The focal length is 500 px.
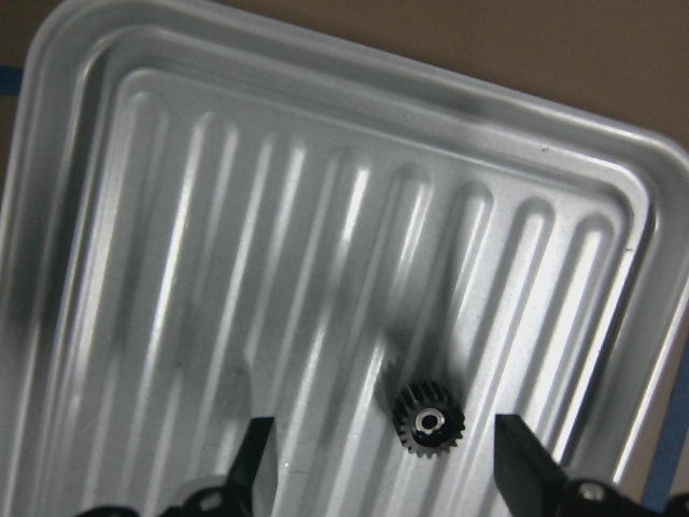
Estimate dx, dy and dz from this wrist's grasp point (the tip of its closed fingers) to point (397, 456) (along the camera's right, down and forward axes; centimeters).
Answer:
(0.5, 0.8, 0.6)

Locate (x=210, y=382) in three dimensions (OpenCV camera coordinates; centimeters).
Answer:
(-4.3, 4.0, 15.9)

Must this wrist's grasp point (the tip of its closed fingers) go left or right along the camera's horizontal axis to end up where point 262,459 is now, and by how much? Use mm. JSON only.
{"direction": "left", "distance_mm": 33}

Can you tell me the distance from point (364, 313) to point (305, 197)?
4.1 cm

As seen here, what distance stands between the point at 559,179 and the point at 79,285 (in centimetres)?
15.0

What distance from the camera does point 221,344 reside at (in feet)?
0.516

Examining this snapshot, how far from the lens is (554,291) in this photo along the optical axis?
0.525ft

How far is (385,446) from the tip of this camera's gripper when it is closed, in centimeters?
0.7

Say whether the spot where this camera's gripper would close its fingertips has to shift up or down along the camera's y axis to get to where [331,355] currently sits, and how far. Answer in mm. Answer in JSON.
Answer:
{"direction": "up", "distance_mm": 27}

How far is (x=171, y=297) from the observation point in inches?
6.07

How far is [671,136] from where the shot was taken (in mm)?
155

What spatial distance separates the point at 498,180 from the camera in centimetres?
15.3

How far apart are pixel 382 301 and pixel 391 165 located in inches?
1.66

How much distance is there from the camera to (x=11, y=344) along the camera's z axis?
152 millimetres

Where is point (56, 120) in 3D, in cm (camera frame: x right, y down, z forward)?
(-8.2, -3.9, 14.1)

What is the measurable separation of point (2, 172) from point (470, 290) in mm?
146

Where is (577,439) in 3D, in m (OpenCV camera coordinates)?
(0.078, 0.061, 0.169)

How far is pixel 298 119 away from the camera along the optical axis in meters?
0.147

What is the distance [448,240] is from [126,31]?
0.111m

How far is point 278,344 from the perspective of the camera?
158mm

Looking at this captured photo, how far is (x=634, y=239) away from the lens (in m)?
0.159

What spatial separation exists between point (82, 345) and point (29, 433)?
0.034 meters
